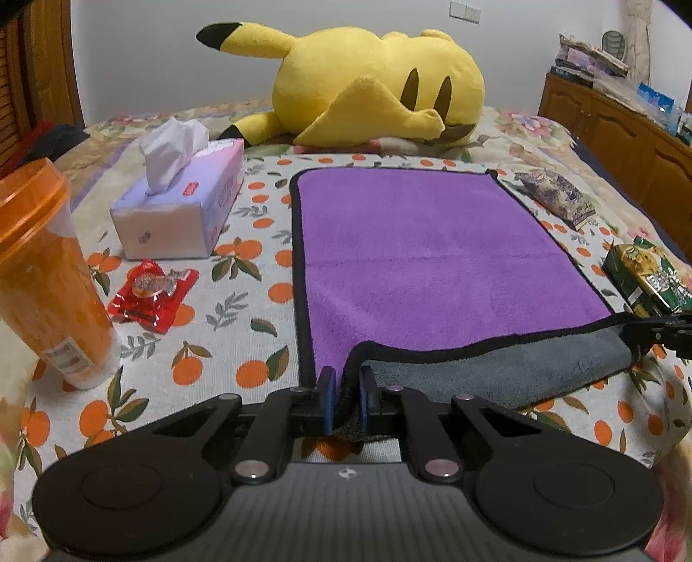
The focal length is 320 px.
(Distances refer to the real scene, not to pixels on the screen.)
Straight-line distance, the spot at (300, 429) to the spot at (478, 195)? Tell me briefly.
Close to 382 mm.
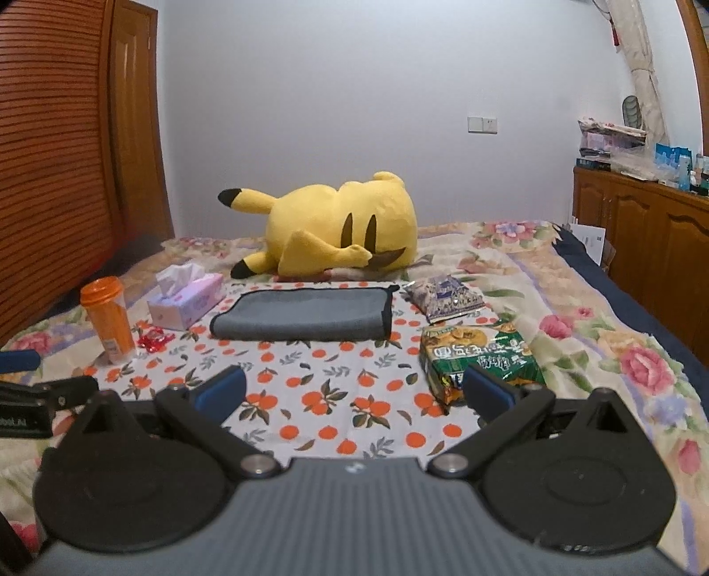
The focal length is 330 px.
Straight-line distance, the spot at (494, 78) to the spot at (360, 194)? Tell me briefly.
Close to 1399 mm.
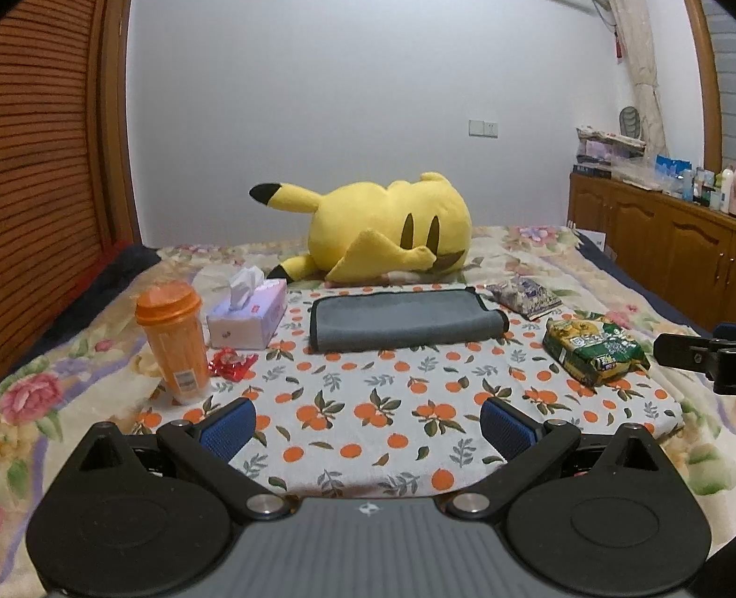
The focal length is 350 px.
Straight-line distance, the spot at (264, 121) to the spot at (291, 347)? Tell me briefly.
Close to 1558 mm.
